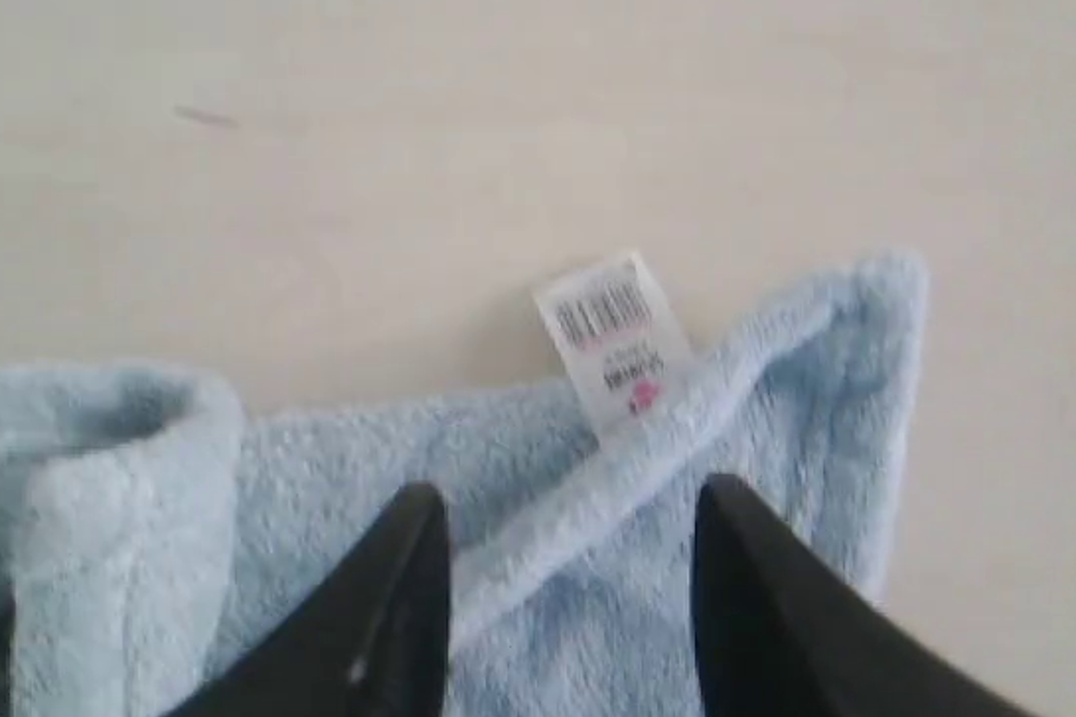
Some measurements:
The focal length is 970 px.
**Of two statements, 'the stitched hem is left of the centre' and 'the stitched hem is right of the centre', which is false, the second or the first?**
the first

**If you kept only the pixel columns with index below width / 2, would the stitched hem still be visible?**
no

